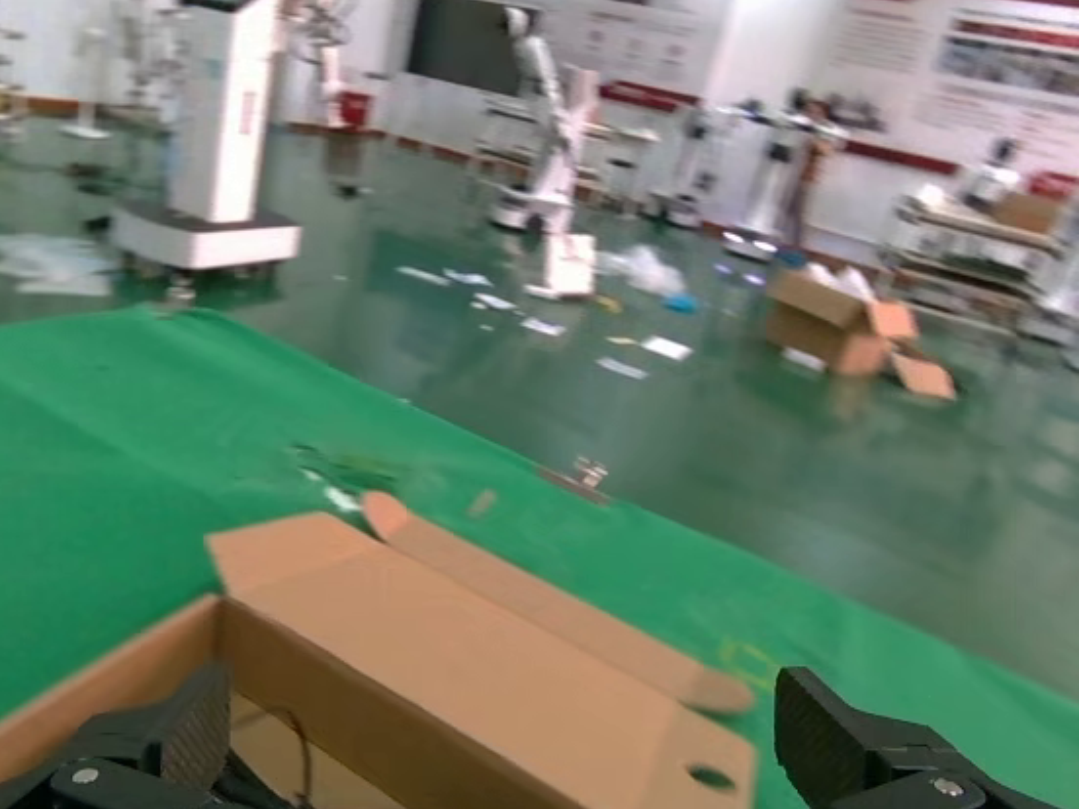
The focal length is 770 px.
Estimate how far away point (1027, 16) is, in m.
4.82
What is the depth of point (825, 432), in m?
3.07
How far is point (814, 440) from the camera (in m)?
2.97
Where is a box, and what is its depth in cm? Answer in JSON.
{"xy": [847, 331], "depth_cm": 356.2}
